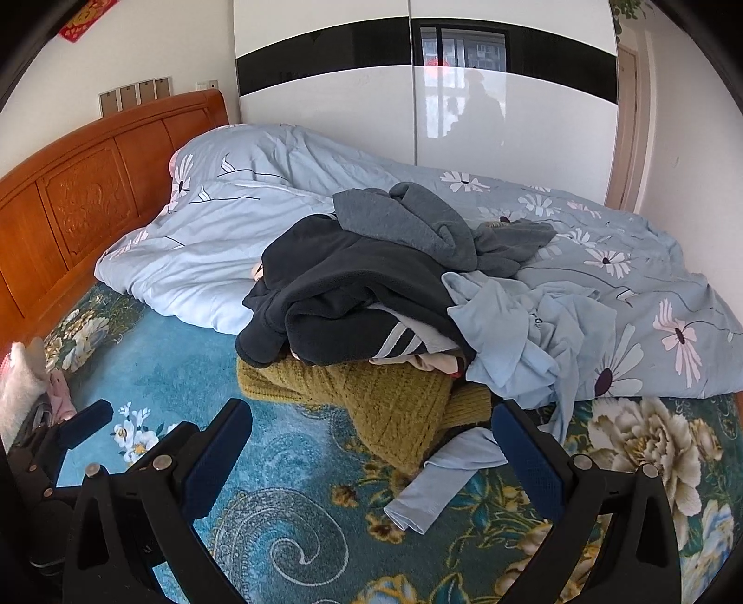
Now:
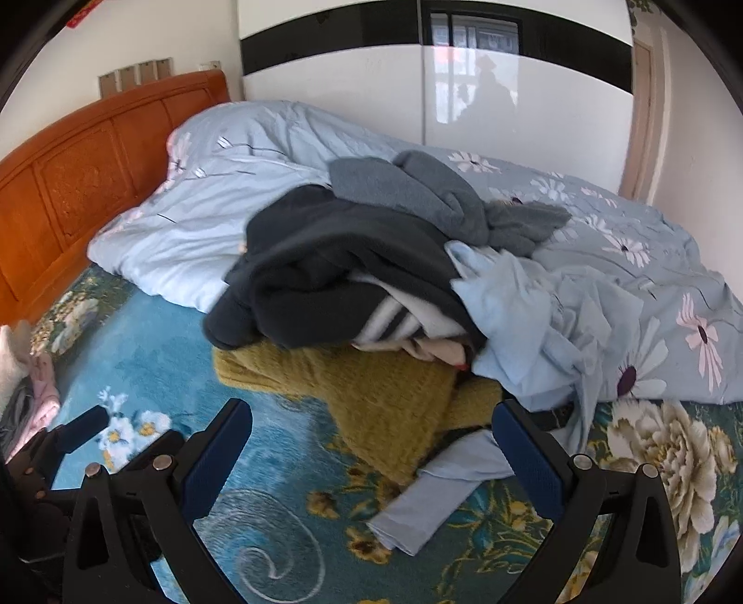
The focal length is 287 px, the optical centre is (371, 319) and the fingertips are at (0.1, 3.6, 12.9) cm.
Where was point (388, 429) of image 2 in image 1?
[398, 428]
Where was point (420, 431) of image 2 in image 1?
[424, 429]
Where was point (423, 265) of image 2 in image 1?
[424, 295]
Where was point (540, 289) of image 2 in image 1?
[520, 308]
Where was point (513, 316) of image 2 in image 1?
[497, 332]
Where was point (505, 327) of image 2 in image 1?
[491, 342]
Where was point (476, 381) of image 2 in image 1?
[469, 386]
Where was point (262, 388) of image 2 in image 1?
[284, 400]
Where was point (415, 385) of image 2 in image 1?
[419, 391]
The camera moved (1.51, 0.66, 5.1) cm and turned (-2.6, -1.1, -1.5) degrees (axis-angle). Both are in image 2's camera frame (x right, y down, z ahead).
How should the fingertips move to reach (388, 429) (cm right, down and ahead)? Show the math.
In image 1: (398, 428)
Lens distortion: too large to triangulate
Estimated depth ≈ 21.3 cm
Right of the camera ≈ 1.4 cm
Down from the camera ≈ 8.6 cm
Offset = (right, down, depth) - fingertips = (1.4, 8.6, 21.3) - (0.1, 3.6, 12.9) = (1.3, 5.0, 8.4) cm
Between the fingers? no
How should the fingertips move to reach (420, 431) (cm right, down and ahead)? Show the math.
In image 1: (424, 429)
Lens distortion: small
With the camera's turn undone = (424, 429) rotated by (2.6, 1.1, 1.5) degrees = (426, 416)
Shift in y = 416 - 431 = -15 px
Pixels from centre = 416 - 319 = 97 px
Depth = (focal length * move down - pixels from centre * move ahead) / shift = (287 * 0.66 - 97 * 5.1) / (-15) = (189.42 - 494.7) / (-15) = -305.28 / (-15) = 20.4 cm
Right of the camera ≈ 3.7 cm
Down from the camera ≈ 8.5 cm
Offset = (right, down, depth) - fingertips = (3.7, 8.5, 20.4) - (0.1, 3.6, 12.9) = (3.6, 4.9, 7.5) cm
Between the fingers? no
